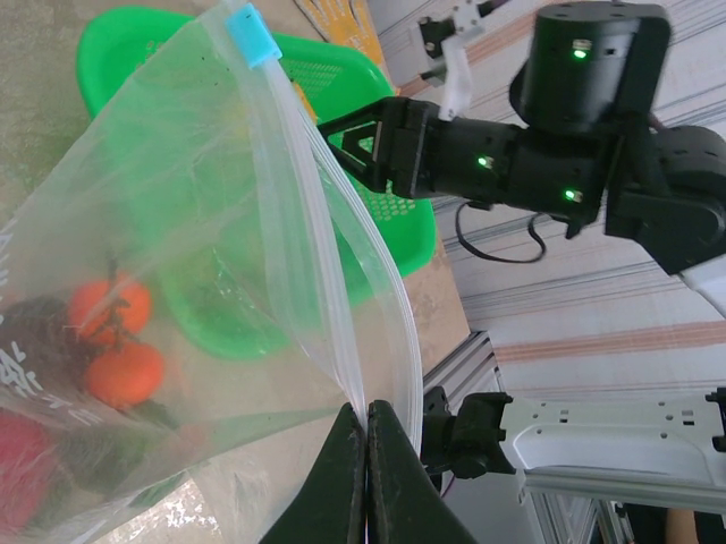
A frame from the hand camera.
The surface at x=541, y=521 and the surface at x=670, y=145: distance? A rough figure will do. around 32 in
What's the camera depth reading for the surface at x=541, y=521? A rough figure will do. around 33 in
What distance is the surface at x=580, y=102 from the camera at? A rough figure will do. around 10 in
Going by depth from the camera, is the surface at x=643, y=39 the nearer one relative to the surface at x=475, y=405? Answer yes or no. yes
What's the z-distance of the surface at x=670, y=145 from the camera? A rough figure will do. around 11 in
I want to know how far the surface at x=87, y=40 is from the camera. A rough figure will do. around 11 in
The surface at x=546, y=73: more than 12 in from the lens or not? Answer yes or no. no
